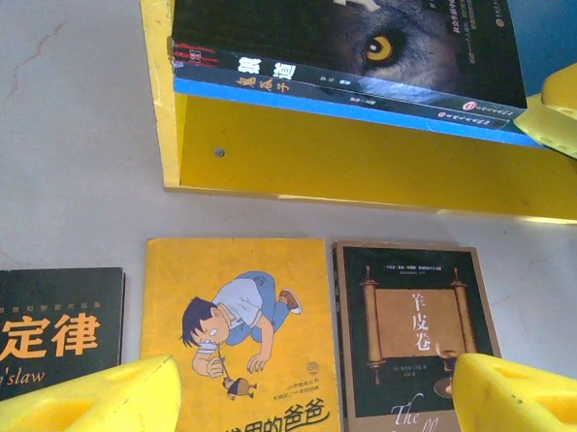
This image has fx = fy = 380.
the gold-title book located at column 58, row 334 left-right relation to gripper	left
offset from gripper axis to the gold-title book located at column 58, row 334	17.1 cm left, 9.9 cm down
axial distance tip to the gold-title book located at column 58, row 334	12.7 cm
